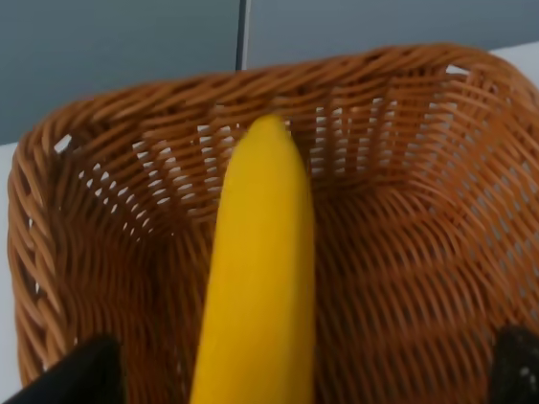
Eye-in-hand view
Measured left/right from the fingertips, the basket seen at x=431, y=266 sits 5.6 centimetres right.
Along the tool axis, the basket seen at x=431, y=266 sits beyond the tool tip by 10.3 centimetres.
